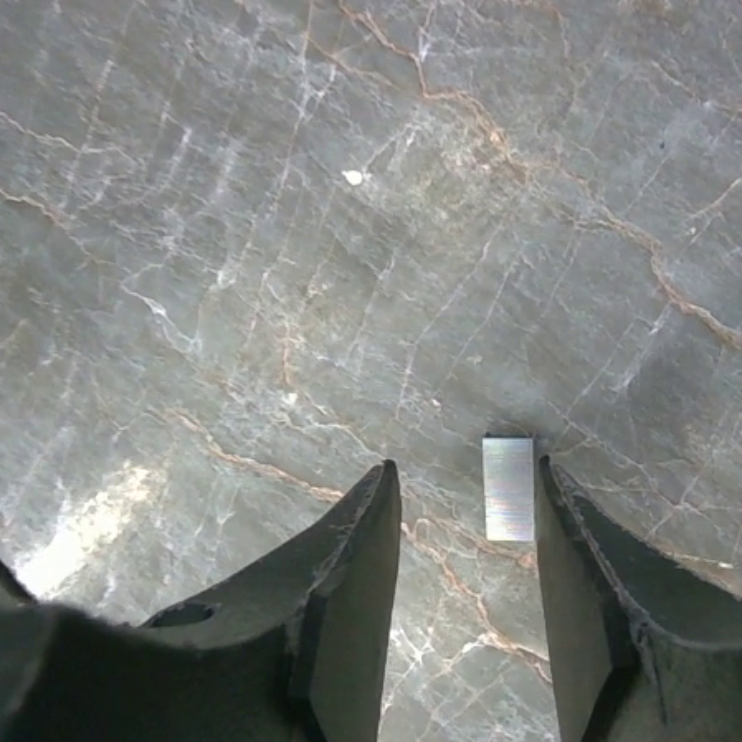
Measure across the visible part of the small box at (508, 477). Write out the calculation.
True size ≈ 2.7 cm
Endpoints: (508, 438), (508, 541)
Apparent size = 541 - 438 = 103 px
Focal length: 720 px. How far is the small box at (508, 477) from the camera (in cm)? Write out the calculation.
Distance from the camera = focal length × true size / apparent size = 720 × 2.7 / 103 = 18.9 cm
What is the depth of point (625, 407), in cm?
17.0
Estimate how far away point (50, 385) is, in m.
0.200
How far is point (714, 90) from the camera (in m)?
0.153
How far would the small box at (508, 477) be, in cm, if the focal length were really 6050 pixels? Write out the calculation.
Distance from the camera = focal length × true size / apparent size = 6050 × 2.7 / 103 = 158.6 cm
